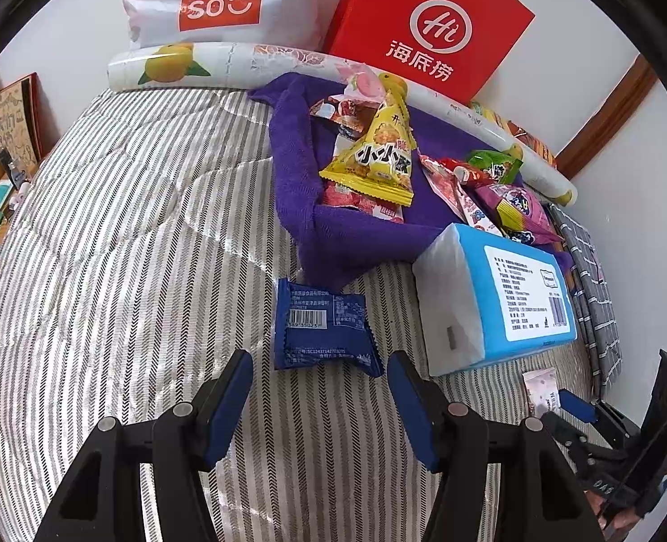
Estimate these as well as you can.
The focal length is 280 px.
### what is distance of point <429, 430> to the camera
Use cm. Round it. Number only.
7

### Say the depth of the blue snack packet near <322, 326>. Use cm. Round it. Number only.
15

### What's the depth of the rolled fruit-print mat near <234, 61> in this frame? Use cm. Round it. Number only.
21

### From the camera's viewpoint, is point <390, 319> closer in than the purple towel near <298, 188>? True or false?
False

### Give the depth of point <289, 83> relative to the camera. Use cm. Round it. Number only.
23

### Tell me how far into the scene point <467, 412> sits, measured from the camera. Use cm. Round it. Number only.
7

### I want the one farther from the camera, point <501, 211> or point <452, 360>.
point <501, 211>

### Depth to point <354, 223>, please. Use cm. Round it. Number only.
16

